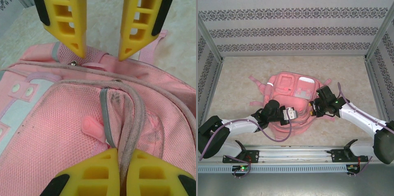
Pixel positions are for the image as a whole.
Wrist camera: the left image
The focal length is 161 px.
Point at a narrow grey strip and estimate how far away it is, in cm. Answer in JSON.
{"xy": [104, 110], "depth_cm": 10.8}
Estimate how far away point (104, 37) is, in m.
0.334
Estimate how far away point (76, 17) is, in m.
0.104
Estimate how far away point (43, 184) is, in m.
0.113
